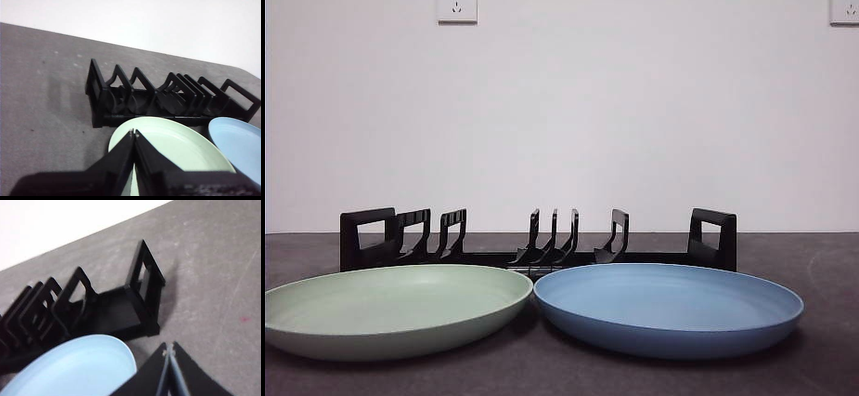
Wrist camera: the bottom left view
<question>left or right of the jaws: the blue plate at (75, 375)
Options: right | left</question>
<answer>left</answer>
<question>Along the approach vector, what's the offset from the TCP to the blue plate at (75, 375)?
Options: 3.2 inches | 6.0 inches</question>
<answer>6.0 inches</answer>
